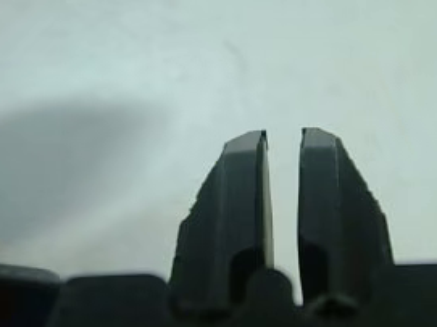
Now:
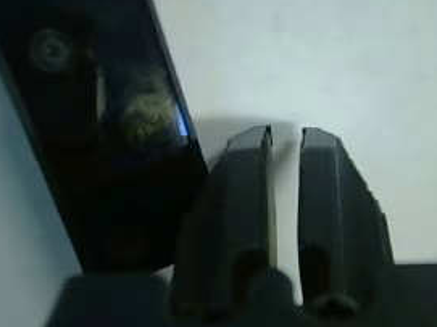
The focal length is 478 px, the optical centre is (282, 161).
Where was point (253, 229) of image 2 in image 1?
on the gripper
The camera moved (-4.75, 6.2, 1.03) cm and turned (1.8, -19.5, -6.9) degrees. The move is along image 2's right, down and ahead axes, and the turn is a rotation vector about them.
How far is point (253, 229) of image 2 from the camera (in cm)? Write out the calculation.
Match in image 1: it moves with the camera, so can't triangulate
Depth by eye ≈ 8.0 cm
